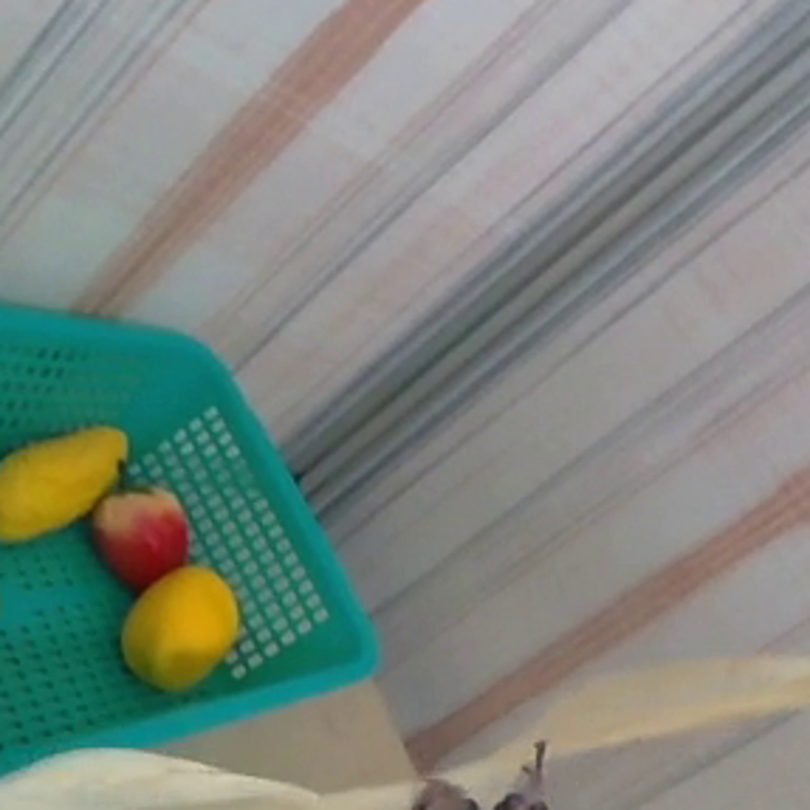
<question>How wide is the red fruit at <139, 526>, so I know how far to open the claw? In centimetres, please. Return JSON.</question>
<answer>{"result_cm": 5.5}</answer>
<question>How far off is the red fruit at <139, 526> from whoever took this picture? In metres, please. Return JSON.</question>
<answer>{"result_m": 0.685}</answer>
